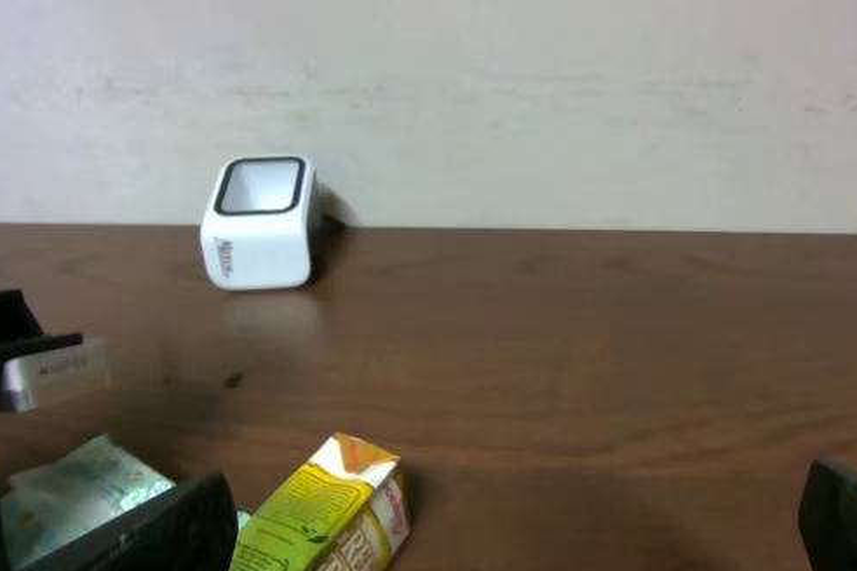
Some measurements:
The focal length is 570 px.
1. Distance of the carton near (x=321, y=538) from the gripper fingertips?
5.7 inches
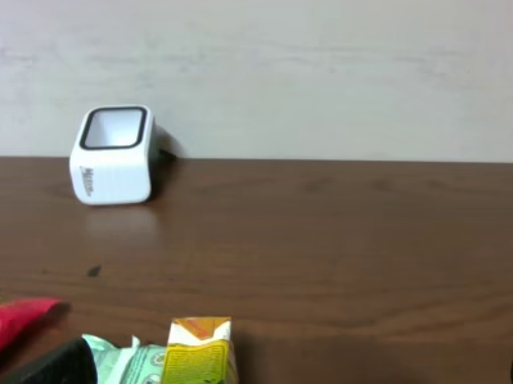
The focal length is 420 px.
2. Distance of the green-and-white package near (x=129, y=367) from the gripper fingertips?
7.8 inches
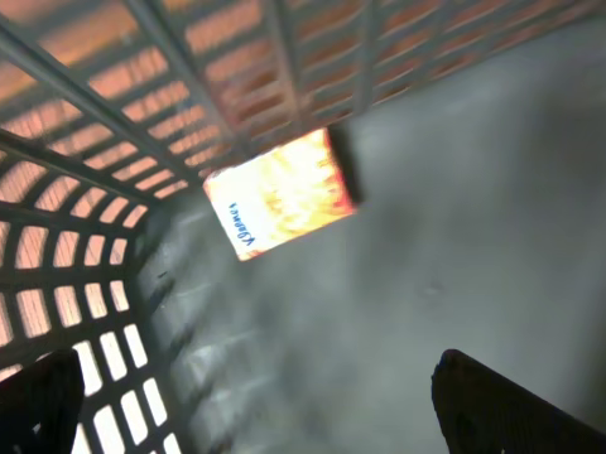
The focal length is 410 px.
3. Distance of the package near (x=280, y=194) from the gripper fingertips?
5.6 inches
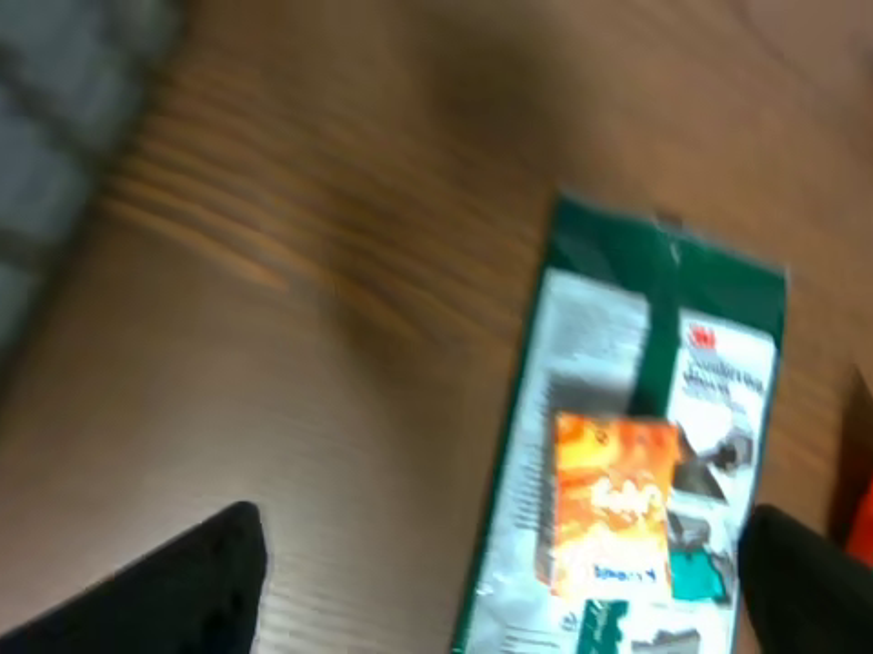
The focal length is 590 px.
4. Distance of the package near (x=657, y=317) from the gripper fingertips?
8.3 inches
